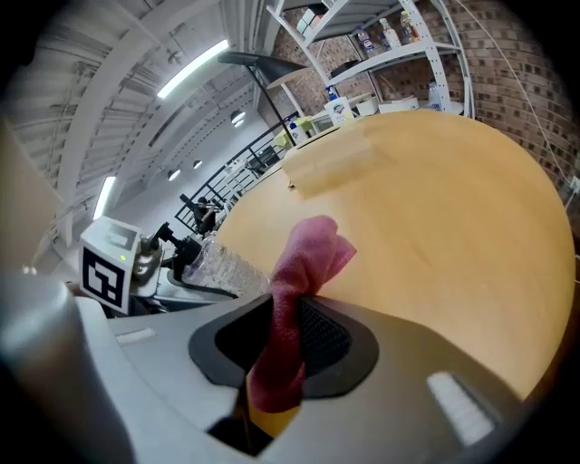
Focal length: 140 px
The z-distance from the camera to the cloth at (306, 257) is 4.2 in.
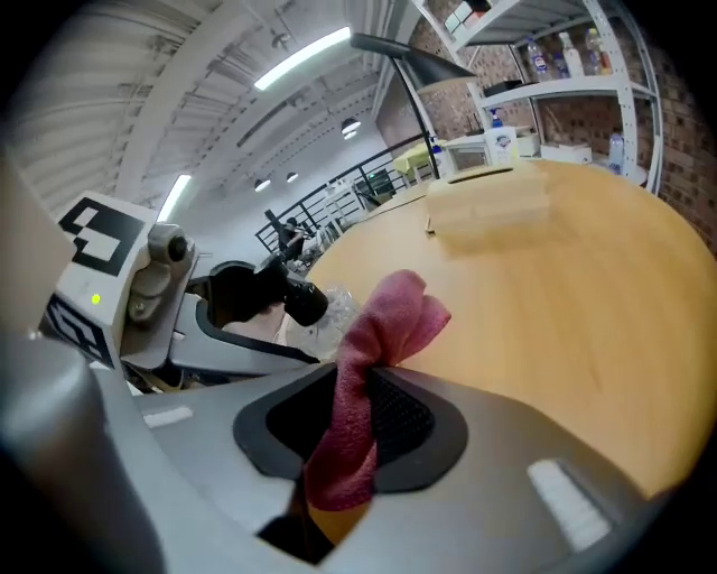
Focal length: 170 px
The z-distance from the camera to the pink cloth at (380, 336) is 4.1 in.
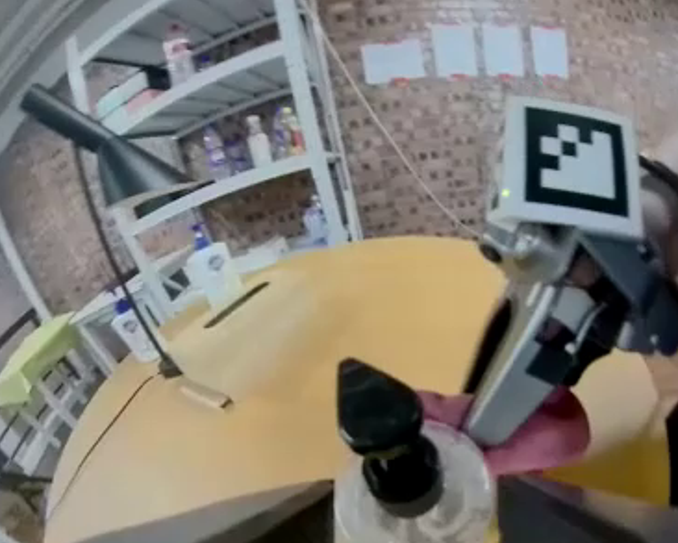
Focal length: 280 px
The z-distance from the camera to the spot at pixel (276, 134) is 45.2 in.
